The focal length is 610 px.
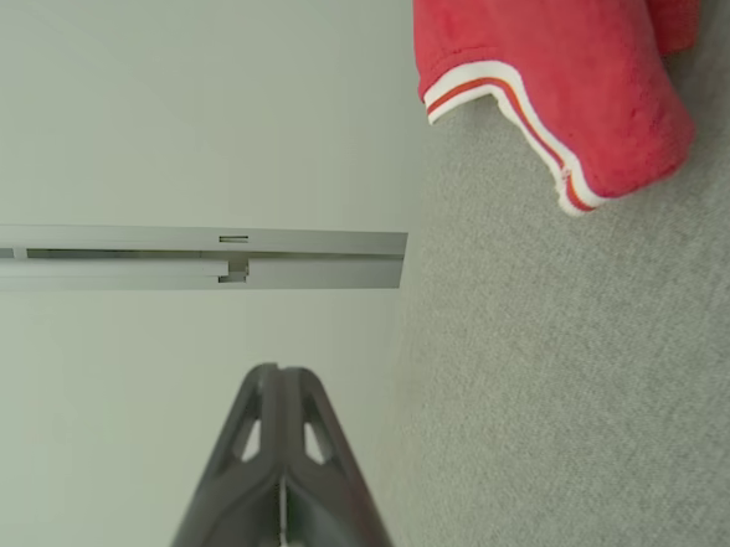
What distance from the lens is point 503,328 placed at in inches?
10.67

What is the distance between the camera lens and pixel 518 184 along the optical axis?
264 millimetres

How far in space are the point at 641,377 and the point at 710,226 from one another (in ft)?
0.16

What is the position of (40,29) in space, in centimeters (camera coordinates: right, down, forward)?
(-28.0, -21.4, 51.1)

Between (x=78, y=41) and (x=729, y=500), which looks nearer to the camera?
(x=729, y=500)

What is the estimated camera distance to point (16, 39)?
50.8 centimetres

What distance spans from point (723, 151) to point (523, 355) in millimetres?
109

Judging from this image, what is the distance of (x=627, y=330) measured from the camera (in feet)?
0.65

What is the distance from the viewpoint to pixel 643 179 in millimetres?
166

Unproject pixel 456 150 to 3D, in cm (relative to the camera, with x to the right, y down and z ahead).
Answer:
(4.5, -6.1, 32.7)

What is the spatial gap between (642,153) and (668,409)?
0.07 metres

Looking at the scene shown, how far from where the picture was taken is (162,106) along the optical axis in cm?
56.5

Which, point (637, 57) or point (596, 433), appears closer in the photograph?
point (637, 57)

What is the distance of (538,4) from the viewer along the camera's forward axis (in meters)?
0.17

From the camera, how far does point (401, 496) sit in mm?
405

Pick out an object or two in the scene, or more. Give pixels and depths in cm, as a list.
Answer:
- garment (560, 25): 16.3 cm

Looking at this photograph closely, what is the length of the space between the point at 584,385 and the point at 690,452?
46 millimetres

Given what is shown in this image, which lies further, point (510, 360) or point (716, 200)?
point (510, 360)
